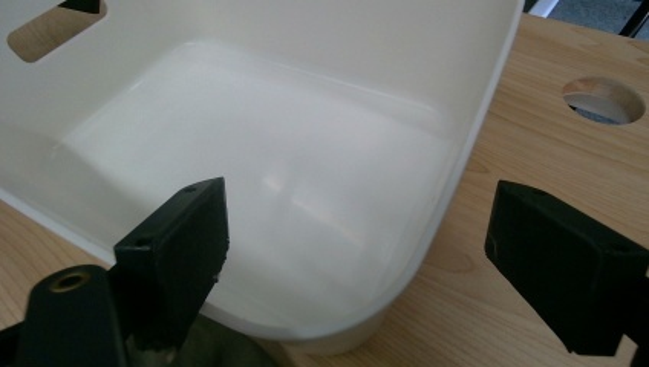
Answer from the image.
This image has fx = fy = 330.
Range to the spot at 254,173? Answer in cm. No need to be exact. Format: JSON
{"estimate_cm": 22}
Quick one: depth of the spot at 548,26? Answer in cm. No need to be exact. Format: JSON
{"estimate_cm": 28}
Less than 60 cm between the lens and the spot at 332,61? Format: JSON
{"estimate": true}
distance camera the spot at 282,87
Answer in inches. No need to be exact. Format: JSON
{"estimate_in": 10}
